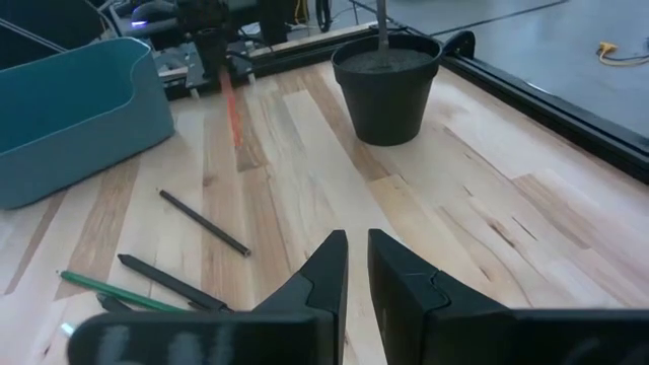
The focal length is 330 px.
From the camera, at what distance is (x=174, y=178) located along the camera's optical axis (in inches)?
16.18

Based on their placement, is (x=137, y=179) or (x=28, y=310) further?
(x=137, y=179)

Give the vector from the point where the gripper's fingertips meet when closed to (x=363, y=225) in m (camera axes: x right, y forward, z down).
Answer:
(0.025, 0.199, 0.020)

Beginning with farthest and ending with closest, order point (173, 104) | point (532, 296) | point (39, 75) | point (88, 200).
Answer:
1. point (173, 104)
2. point (39, 75)
3. point (88, 200)
4. point (532, 296)

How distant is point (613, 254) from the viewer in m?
0.25

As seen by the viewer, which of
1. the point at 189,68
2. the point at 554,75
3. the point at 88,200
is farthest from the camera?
the point at 554,75

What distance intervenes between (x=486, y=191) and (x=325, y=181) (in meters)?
0.16

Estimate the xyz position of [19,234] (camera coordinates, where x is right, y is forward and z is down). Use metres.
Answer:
(-0.346, 0.370, 0.057)

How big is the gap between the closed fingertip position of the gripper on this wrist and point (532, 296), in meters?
0.20

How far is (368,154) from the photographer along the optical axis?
1.289 ft

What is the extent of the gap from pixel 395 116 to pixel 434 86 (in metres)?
0.18

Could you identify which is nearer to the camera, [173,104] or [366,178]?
[366,178]

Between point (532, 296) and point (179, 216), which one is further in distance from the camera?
point (179, 216)

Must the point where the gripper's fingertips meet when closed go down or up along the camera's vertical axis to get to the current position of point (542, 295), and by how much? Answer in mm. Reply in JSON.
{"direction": "down", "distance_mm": 61}

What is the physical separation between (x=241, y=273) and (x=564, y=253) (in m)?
0.26

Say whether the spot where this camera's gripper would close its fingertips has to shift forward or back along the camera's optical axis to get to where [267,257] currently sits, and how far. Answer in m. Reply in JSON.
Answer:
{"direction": "forward", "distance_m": 0.187}

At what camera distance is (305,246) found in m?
0.30

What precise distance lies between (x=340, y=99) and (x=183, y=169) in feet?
0.82

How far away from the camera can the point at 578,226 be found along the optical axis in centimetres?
27.3

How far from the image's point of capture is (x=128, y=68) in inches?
20.59

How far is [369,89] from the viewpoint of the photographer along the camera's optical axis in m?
0.34

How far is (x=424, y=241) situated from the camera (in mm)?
285

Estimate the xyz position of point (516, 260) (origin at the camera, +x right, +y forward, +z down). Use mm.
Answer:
(151, 258, 60)

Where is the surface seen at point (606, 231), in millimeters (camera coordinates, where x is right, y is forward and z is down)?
(229, 265, 38)

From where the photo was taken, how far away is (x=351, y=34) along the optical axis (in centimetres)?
70.2

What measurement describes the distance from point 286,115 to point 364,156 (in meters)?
0.17

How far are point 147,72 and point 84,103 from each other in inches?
7.07
